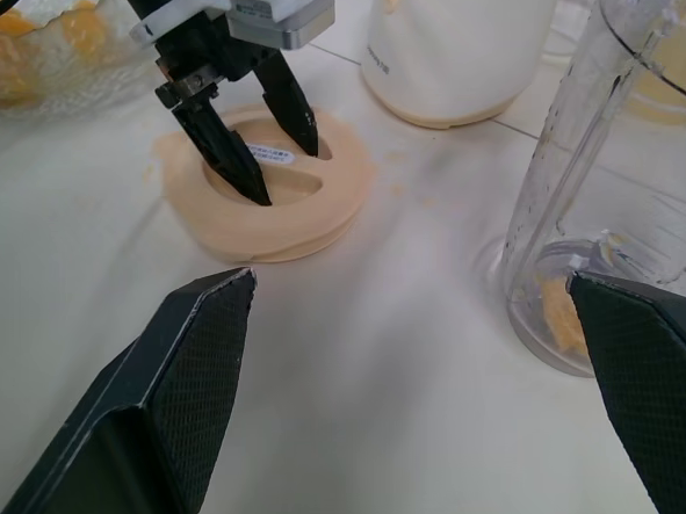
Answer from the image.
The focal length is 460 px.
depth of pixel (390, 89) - 340 mm.
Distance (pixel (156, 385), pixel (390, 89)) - 320 mm.
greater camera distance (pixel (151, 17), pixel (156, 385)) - Pixel (151, 17).
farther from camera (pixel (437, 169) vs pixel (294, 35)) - Pixel (437, 169).
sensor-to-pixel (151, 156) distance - 309 mm.
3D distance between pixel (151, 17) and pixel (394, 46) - 176 mm.
